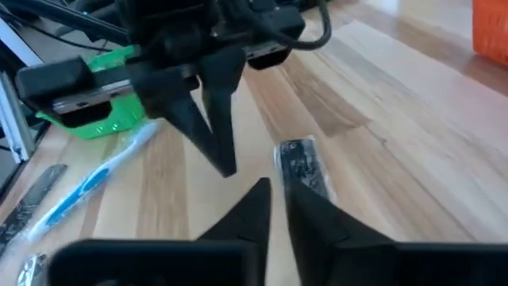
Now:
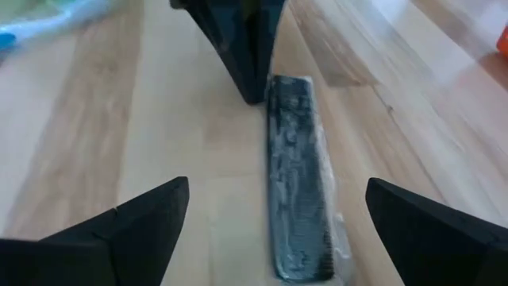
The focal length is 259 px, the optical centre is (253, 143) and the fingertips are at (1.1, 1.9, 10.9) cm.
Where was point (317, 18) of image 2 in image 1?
[308, 80]
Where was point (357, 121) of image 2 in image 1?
[356, 160]
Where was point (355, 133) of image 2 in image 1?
[356, 171]
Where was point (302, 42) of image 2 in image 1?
[300, 105]
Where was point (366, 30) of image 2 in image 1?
[351, 76]
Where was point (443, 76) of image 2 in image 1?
[428, 95]
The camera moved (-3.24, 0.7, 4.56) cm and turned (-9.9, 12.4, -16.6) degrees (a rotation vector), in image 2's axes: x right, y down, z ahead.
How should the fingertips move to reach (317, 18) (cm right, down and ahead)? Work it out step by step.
Match in image 1: (308, 80)
Lens distortion: small
Corrected for the turn = (308, 80) rotated by (9.9, -12.4, 16.6) degrees = (276, 44)
Disparity in x = 276 − 317 = -41 px
Pixels from centre = 276 − 253 = 23 px
Depth = (focal length × move right − pixels from centre × move ahead) / disparity = (259 × (-3.24) − 23 × 4.56) / (-41) = (-839.16 − 104.88) / (-41) = -944.04 / (-41) = 23.0 cm
Right of the camera = (x − centre x) × depth / focal length = (317 − 253) × 23.0 / 259 = 5.7 cm
Down from the camera = (y − centre y) × depth / focal length = (18 − 143) × 23.0 / 259 = -11.1 cm
From the fingertips = (right, down, depth) − fingertips = (5.7, -11.1, 23.0) − (1.1, 1.9, 10.9) = (4.6, -13.0, 12.1) cm
Between the fingers? no
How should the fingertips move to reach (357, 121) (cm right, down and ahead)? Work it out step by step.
Match in image 1: (356, 160)
Lens distortion: small
Corrected for the turn = (356, 160) rotated by (9.9, -12.4, 16.6) degrees = (293, 135)
Disparity in x = 293 − 357 = -64 px
Pixels from centre = 293 − 253 = 40 px
Depth = (focal length × move right − pixels from centre × move ahead) / disparity = (259 × (-3.24) − 40 × 4.56) / (-64) = (-839.16 − 182.4) / (-64) = -1021.56 / (-64) = 16.0 cm
Right of the camera = (x − centre x) × depth / focal length = (357 − 253) × 16.0 / 259 = 6.4 cm
Down from the camera = (y − centre y) × depth / focal length = (121 − 143) × 16.0 / 259 = -1.4 cm
From the fingertips = (right, down, depth) − fingertips = (6.4, -1.4, 16.0) − (1.1, 1.9, 10.9) = (5.3, -3.3, 5.1) cm
Between the fingers? no
